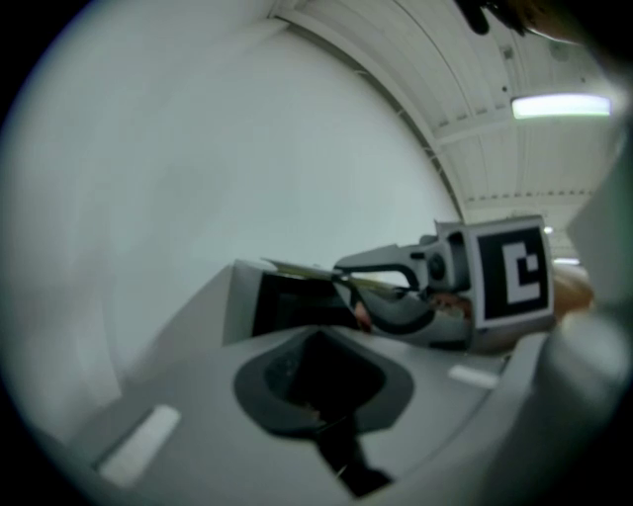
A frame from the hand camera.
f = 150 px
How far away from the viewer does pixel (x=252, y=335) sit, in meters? The camera is 0.139 m from pixel (x=252, y=335).
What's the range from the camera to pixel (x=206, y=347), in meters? Somewhere near 0.376 m.
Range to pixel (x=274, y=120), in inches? It's 19.1 in away.
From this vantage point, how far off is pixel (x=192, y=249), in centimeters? I'd say 37.2 cm.
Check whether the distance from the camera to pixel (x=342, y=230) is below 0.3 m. no
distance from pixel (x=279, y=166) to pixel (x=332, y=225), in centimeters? Roughly 33.0 cm.
